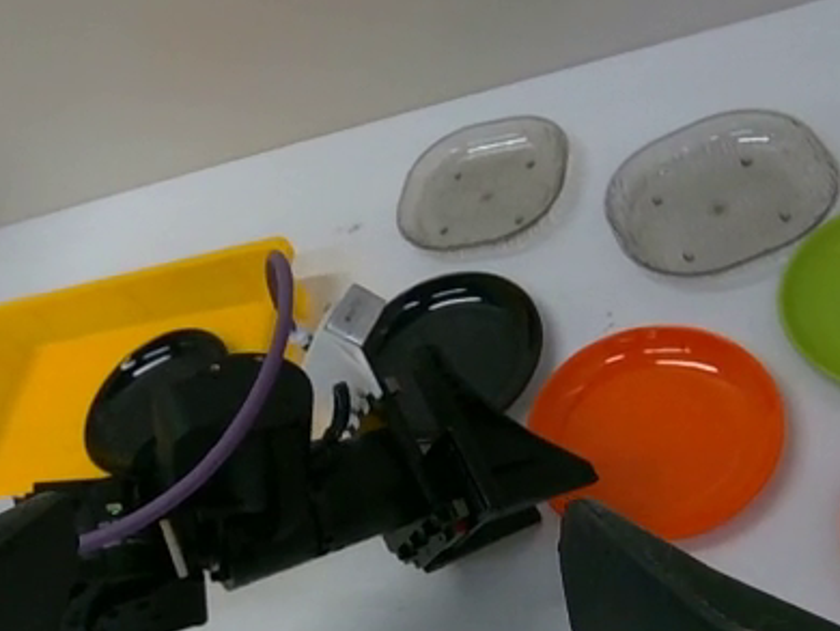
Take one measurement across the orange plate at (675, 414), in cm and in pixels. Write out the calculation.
Physical span ≈ 14.7 cm
Opposite edges: (561, 367), (768, 477)
Apparent span = √((768 − 561)² + (477 − 367)²) = 234 px
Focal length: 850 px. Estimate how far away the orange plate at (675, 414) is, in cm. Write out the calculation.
Distance from the camera = focal length × physical span / apparent span = 850 × 14.7 / 234 = 53.4 cm
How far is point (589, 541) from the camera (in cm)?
13.1
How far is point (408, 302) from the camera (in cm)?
66.0
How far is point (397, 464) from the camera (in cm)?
43.4
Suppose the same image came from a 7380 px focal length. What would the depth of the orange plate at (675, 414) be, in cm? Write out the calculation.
Distance from the camera = focal length × physical span / apparent span = 7380 × 14.7 / 234 = 463.6 cm
